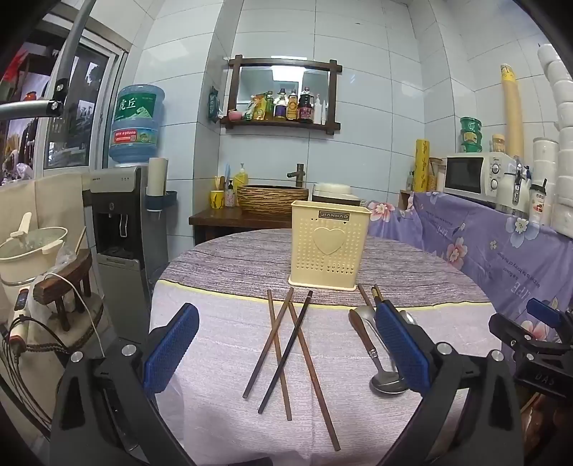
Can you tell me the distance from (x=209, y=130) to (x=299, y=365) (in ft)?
4.156

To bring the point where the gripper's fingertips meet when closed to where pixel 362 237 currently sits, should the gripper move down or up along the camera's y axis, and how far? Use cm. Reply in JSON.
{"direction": "up", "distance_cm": 4.0}

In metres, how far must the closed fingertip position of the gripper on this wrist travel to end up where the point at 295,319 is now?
0.199

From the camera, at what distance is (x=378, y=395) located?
6.92 inches

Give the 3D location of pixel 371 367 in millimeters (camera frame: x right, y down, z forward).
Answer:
(102, 152, 218)

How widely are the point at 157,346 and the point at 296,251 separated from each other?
0.343 meters

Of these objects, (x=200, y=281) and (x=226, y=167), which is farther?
(x=226, y=167)

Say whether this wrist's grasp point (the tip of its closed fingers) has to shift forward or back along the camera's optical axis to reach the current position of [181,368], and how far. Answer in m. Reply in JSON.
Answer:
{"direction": "forward", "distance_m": 0.067}

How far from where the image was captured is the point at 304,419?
153 millimetres

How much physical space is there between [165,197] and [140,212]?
0.129 metres

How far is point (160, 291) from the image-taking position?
344mm

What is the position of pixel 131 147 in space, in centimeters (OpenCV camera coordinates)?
(-69.5, -41.6, 73.7)

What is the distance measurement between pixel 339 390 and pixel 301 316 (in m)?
0.134

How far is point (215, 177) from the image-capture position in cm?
132.5

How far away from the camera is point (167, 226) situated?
106.7 centimetres

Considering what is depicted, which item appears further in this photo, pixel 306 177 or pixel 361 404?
pixel 306 177

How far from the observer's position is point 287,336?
0.907 feet

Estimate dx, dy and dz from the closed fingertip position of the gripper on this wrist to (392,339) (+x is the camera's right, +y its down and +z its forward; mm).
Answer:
(48, 10, -47)

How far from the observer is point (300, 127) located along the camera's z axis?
1307mm

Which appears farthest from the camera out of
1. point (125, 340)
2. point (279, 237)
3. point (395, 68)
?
point (395, 68)

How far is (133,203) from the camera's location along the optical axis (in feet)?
2.466

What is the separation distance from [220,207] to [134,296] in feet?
2.345

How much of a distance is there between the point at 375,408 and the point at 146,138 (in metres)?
1.149

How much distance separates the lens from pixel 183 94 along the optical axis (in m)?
0.868

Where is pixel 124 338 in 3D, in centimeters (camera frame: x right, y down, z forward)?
(-96.5, 58.0, 94.0)

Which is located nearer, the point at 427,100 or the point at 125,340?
the point at 125,340

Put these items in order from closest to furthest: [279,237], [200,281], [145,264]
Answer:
[200,281], [279,237], [145,264]
